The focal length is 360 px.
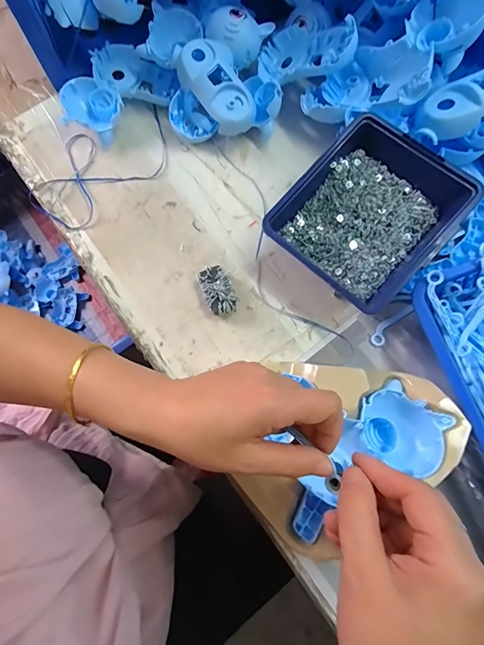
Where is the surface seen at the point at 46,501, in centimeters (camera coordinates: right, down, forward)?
(-12.3, 11.2, 22.4)

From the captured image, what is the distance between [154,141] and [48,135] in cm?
14.0

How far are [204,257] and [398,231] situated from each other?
208mm

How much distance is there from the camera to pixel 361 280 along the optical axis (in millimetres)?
368

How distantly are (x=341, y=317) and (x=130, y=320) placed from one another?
0.23 meters

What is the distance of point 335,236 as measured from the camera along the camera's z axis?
38.2 cm

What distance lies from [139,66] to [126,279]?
0.968 ft

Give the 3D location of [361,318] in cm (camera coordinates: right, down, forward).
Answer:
(12.6, -0.5, 38.9)

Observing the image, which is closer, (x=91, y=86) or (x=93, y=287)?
(x=91, y=86)

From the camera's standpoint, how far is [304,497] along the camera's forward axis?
31.1 cm

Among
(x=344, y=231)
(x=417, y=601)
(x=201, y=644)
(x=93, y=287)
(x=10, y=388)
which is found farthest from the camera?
(x=93, y=287)

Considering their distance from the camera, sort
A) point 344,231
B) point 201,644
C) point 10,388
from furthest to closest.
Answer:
1. point 201,644
2. point 344,231
3. point 10,388

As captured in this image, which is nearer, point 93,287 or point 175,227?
point 175,227

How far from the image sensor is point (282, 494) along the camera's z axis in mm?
310

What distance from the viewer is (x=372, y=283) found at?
36.6 cm

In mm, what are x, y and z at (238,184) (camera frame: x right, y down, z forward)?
(-5, -170, 430)

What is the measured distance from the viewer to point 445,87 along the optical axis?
37.6cm

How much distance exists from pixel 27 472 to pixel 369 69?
19.78 inches

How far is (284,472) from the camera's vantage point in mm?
234

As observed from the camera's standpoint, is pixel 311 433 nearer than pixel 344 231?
Yes

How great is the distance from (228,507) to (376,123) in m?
0.51

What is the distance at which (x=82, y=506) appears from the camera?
266 millimetres

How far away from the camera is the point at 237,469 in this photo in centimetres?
23.3
